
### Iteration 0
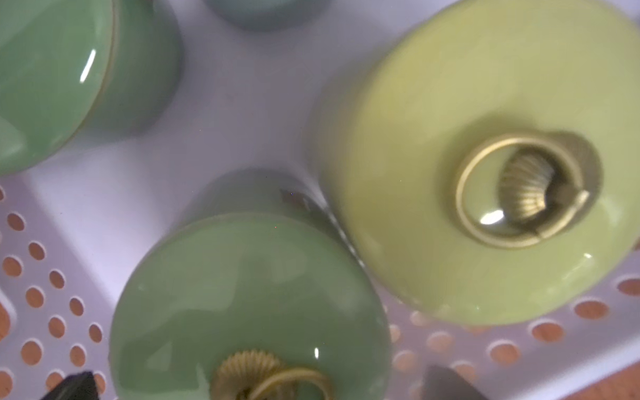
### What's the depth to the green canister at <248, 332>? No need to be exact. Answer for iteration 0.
about 9 cm

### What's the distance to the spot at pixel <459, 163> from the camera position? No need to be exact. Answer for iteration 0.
about 9 cm


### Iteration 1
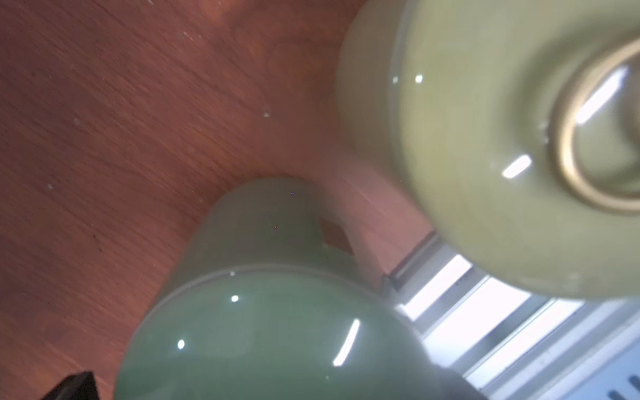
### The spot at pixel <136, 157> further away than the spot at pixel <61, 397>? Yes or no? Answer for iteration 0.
yes

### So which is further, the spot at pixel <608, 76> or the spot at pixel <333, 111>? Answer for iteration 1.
the spot at pixel <333, 111>

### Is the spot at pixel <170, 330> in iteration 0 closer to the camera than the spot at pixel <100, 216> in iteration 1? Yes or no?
yes

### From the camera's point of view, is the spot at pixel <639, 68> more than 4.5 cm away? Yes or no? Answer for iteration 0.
yes

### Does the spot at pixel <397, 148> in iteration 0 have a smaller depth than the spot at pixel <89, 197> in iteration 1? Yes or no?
yes

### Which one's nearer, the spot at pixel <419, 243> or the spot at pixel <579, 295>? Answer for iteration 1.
the spot at pixel <579, 295>

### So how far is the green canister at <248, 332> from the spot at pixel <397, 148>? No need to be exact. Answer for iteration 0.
about 6 cm

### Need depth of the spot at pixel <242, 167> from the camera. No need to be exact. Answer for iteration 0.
about 17 cm

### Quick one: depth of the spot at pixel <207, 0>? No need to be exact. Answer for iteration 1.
about 13 cm

